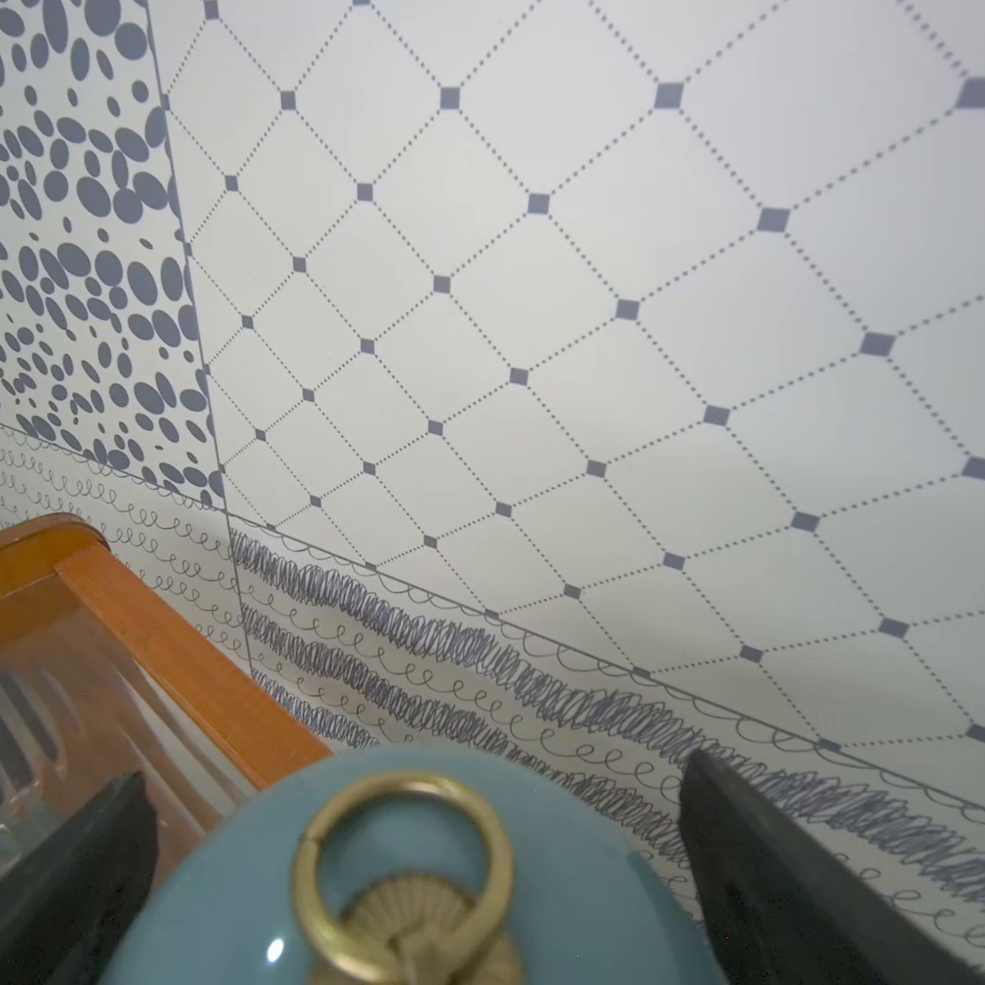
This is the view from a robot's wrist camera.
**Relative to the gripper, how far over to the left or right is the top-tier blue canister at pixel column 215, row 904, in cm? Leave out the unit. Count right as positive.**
-2.4

